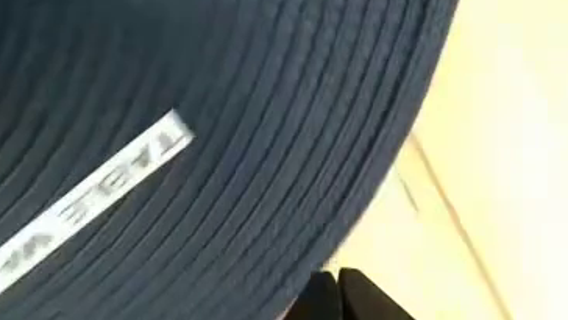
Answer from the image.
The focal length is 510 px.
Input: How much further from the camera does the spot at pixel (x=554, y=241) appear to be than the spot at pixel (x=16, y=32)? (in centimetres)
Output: 5.7
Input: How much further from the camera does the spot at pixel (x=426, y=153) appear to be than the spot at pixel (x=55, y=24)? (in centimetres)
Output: 3.5
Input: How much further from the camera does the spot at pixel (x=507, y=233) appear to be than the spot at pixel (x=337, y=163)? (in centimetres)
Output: 2.6
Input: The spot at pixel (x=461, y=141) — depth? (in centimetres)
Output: 13.9
